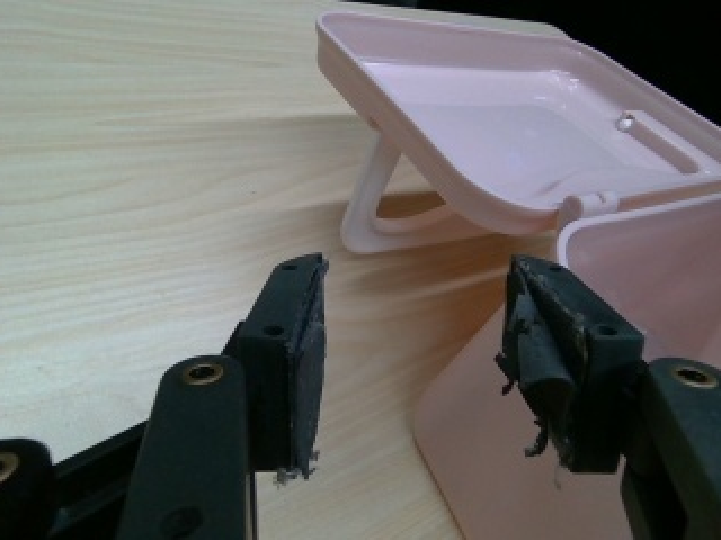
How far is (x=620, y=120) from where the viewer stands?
11.86 inches

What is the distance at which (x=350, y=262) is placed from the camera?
0.286 metres

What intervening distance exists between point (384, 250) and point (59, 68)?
23.5 cm

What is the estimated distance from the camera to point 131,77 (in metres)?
0.325

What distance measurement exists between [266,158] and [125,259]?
4.52 inches

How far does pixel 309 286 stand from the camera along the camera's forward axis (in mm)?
91

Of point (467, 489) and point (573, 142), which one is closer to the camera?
point (467, 489)

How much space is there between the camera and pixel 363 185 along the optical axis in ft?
0.744

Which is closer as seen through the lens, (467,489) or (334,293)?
(467,489)

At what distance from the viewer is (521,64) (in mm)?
326

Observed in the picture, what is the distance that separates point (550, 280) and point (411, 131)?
10.5cm

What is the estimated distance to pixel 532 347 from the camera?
86 millimetres

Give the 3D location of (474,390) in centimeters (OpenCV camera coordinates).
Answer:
(4.4, 4.6, 18.6)

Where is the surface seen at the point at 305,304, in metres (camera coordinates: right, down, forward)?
(-0.010, 0.006, 0.086)

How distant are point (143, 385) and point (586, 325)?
0.188 meters

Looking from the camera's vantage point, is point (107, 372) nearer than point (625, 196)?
No

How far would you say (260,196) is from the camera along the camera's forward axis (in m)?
0.294
